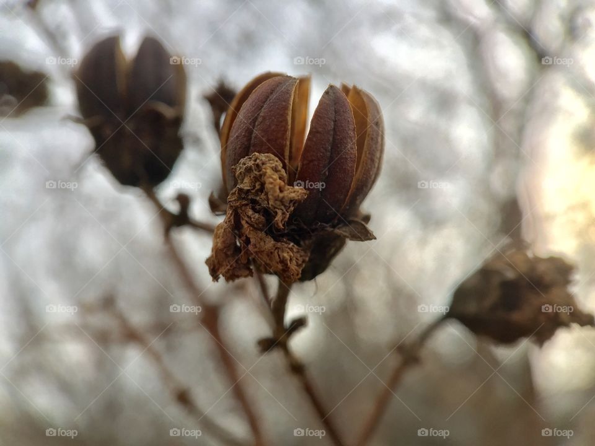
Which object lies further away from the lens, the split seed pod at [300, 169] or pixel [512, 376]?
pixel [512, 376]
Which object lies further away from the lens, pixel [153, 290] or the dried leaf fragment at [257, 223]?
pixel [153, 290]
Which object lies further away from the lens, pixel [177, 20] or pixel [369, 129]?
pixel [177, 20]
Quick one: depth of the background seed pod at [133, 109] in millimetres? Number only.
89
